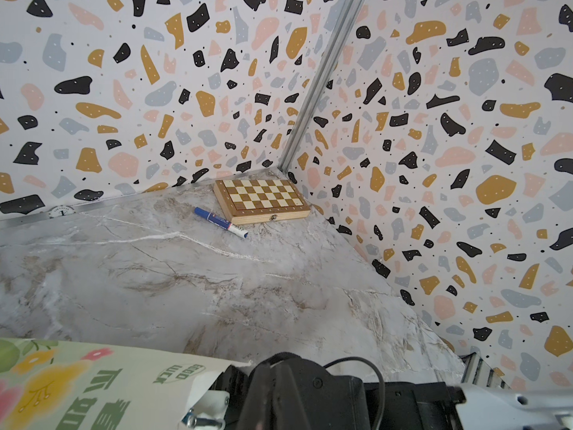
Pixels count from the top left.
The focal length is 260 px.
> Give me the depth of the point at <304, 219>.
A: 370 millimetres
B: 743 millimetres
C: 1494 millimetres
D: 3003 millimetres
B: 743 millimetres
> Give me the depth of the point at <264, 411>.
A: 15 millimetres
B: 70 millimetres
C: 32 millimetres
B: 70 millimetres
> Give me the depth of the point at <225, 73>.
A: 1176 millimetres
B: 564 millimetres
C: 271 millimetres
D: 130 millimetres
B: 564 millimetres
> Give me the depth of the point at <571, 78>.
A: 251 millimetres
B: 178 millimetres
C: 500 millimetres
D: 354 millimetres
C: 500 millimetres
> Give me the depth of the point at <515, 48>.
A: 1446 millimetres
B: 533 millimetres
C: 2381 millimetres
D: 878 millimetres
B: 533 millimetres
